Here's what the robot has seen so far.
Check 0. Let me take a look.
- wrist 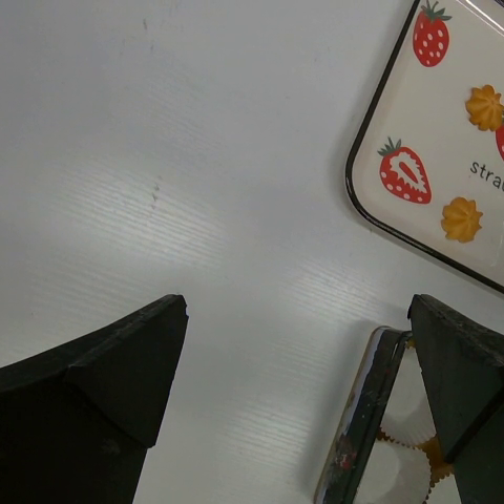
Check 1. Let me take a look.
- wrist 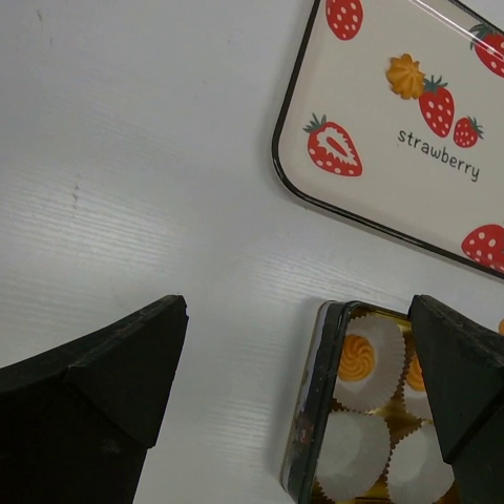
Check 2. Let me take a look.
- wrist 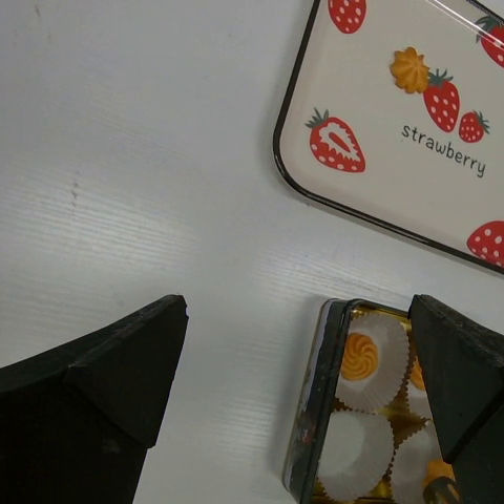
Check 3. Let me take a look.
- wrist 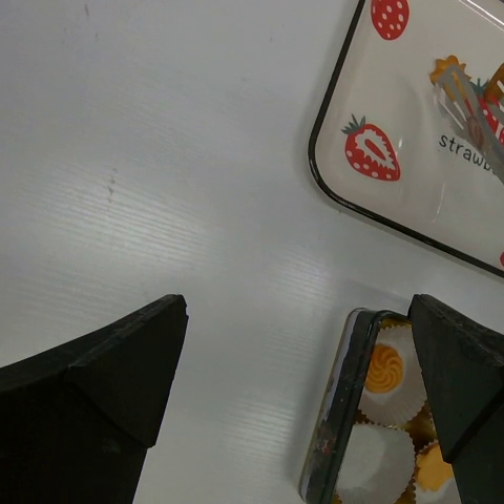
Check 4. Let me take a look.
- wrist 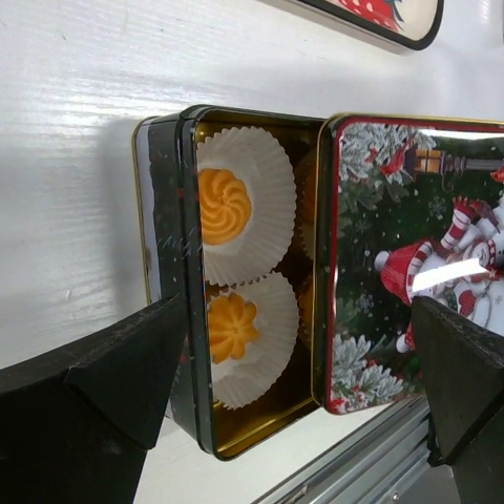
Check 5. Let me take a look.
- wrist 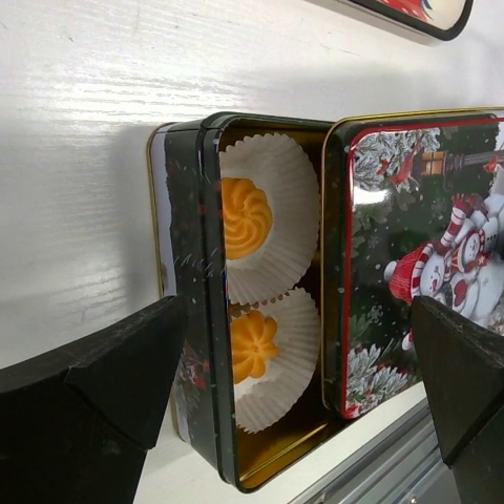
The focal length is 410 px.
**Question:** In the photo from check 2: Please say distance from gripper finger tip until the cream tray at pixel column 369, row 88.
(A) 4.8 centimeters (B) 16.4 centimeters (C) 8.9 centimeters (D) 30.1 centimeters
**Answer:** (D) 30.1 centimeters

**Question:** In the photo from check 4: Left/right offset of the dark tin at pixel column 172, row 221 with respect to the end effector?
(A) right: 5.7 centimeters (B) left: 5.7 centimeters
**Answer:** (B) left: 5.7 centimeters

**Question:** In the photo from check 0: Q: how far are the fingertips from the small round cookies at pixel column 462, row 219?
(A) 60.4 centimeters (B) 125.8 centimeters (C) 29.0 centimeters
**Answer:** (C) 29.0 centimeters

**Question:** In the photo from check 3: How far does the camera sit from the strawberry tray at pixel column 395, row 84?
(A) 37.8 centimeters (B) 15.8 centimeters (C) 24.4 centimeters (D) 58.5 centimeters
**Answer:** (A) 37.8 centimeters

